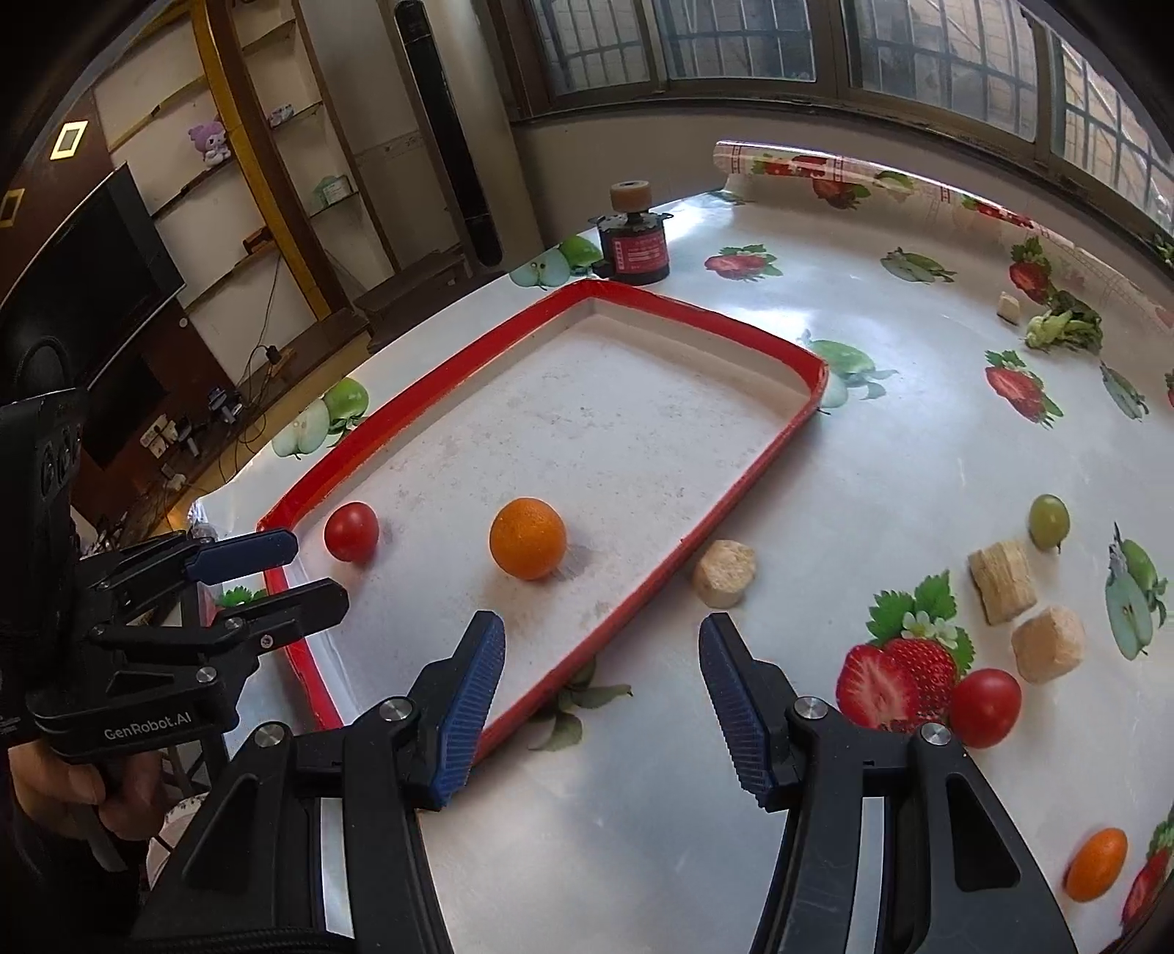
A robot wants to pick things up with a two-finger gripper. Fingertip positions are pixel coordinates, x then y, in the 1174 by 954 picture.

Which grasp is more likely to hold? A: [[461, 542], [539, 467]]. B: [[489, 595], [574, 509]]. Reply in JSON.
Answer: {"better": "B", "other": "misses"}

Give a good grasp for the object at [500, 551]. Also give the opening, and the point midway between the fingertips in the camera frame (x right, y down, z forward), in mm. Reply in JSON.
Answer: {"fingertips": [[482, 583], [587, 522]], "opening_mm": 56, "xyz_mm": [-29, 22, 203]}

